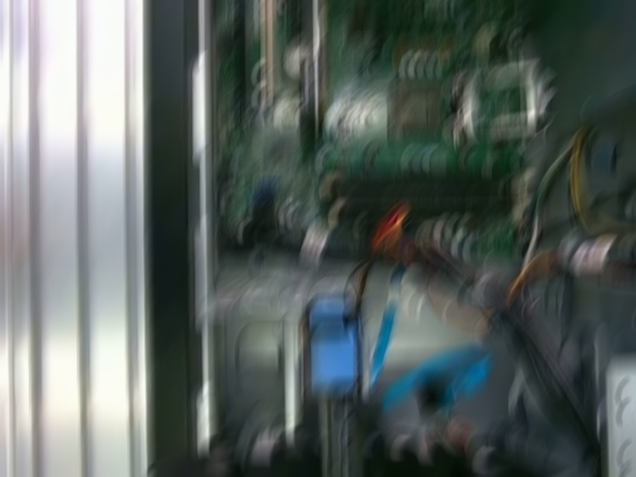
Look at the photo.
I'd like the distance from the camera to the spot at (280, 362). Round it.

Approximately 38 centimetres

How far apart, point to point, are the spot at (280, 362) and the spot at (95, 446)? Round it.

Approximately 17 centimetres

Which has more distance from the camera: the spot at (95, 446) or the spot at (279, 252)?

The spot at (95, 446)

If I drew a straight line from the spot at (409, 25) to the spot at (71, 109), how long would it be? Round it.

Approximately 29 centimetres

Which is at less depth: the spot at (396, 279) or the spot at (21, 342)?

The spot at (396, 279)

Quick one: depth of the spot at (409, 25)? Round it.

Approximately 37 centimetres

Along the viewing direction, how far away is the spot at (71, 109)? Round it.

Approximately 38 centimetres

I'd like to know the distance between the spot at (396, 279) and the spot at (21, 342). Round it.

Approximately 31 centimetres

